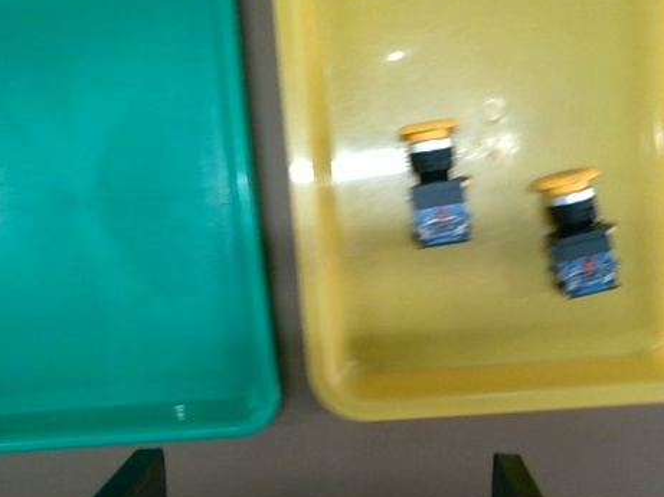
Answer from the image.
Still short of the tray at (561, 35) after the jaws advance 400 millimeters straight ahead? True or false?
False.
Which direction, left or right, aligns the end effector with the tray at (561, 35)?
Easy: right.
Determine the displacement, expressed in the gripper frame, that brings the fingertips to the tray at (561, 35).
Move the gripper 136 millimeters right, 185 millimeters up and 217 millimeters forward.
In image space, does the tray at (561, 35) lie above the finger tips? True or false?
True.
